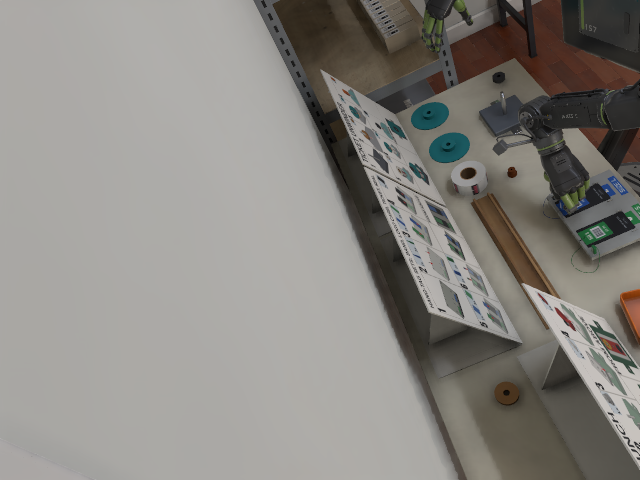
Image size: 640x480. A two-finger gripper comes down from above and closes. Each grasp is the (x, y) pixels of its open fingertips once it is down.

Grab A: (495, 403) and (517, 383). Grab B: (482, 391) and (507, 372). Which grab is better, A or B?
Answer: A

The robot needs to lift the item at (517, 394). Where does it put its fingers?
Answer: [[489, 397], [524, 389]]

